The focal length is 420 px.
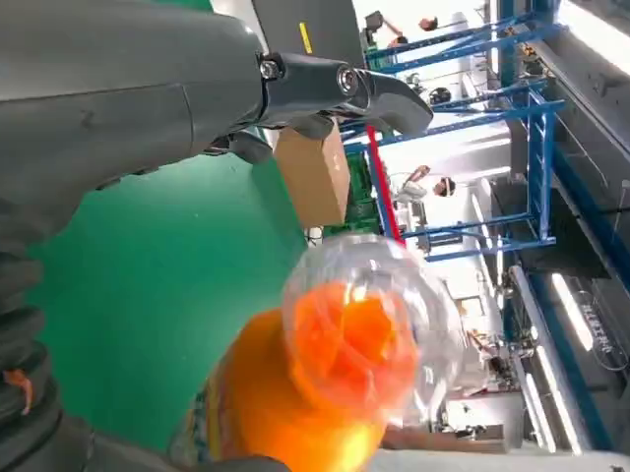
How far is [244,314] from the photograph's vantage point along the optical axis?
690 millimetres

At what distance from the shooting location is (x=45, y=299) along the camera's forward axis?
340 mm

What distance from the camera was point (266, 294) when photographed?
80.3 cm

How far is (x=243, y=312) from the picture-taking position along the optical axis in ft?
2.269
